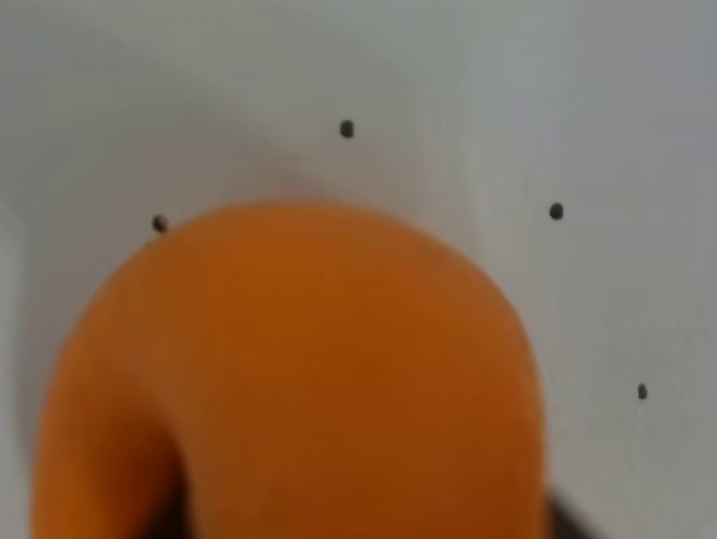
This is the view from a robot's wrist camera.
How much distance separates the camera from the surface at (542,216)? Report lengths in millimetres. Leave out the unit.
133
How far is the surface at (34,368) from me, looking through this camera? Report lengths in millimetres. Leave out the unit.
136
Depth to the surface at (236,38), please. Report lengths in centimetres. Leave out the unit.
12.3
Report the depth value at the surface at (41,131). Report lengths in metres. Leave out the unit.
0.125
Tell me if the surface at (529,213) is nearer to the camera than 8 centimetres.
no
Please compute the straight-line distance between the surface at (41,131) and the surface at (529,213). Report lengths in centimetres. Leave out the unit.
7.2
